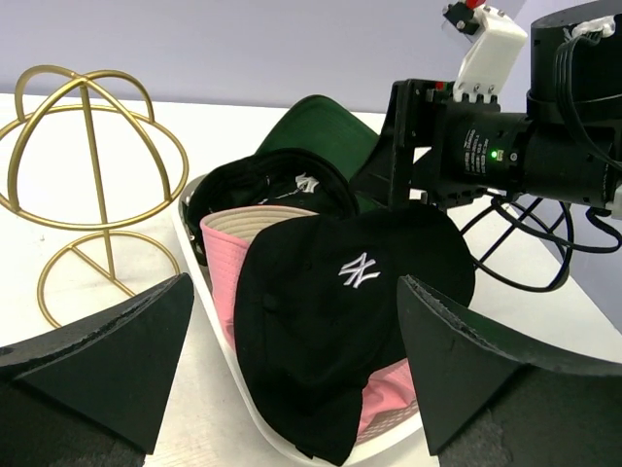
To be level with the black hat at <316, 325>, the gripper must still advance 2.6in.
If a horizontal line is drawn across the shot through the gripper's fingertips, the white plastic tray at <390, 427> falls below it.
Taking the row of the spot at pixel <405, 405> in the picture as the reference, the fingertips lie above it.
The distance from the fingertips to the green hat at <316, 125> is 14.4in.
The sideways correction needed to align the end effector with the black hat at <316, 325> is 0.4in to the right.
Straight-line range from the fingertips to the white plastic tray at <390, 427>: 9.7in.
